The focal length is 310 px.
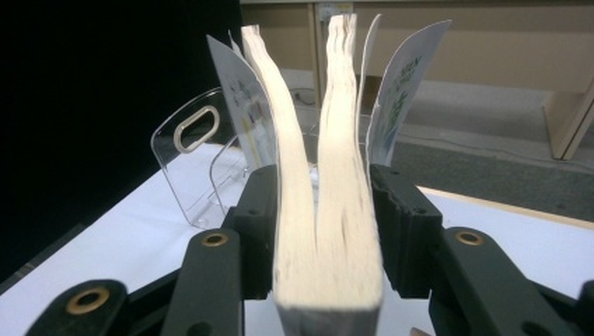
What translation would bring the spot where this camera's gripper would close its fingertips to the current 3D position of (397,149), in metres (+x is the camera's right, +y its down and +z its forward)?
(0.523, -0.109, 1.501)

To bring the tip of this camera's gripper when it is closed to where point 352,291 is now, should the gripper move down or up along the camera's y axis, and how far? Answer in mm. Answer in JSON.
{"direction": "down", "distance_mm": 18}

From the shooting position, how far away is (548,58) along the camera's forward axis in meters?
1.211

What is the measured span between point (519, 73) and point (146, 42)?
1568 mm

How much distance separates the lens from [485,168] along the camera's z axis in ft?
4.652

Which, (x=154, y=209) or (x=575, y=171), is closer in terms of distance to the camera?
(x=154, y=209)

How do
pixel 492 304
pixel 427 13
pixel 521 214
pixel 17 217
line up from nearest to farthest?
pixel 492 304, pixel 521 214, pixel 17 217, pixel 427 13

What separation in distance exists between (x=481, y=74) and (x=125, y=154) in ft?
5.268

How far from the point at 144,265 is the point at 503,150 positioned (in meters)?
1.677

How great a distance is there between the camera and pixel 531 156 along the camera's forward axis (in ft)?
4.766

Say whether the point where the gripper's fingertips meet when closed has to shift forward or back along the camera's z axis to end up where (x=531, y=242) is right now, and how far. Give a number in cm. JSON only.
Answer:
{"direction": "forward", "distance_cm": 22.7}

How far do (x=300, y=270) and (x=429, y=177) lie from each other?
148.1 cm

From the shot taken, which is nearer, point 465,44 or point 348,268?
point 348,268

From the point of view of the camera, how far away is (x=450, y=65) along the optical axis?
1.377m

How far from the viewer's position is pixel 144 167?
142.0 cm

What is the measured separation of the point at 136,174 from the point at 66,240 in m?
0.369

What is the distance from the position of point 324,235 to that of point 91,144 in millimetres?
1373

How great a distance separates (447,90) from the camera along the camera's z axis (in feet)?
6.840

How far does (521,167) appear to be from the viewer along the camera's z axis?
1402mm

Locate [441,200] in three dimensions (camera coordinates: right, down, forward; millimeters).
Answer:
(193, 43, 404)

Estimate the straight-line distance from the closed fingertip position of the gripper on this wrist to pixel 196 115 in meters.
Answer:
0.319

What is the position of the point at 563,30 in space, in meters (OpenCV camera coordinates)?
(1.001, -0.519, 1.136)

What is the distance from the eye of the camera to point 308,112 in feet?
6.581

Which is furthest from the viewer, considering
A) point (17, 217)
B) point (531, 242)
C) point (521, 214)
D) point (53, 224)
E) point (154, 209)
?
point (53, 224)

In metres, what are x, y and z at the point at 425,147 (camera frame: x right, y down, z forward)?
(0.674, -0.109, 1.597)

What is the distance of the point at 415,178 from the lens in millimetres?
1416

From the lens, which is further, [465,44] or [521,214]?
[465,44]
